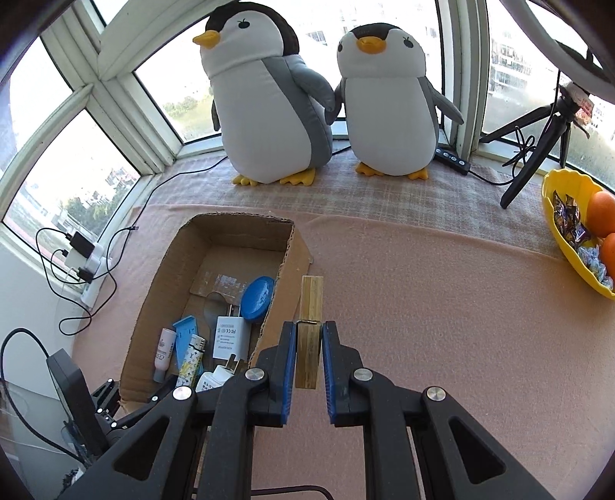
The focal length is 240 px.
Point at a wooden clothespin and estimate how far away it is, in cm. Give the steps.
Pixel: (310, 330)
Edges: (305, 389), (312, 275)
Apparent size = √((312 − 305)² + (389 − 275)²) = 114 px
True size ≈ 5.9 cm
Distance from the camera = focal length × true size / apparent size = 240 × 5.9 / 114 = 12.4 cm
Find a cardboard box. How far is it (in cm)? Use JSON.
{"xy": [161, 284], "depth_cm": 25.6}
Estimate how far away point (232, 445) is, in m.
0.047
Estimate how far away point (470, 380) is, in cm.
16.5
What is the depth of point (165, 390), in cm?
20.8
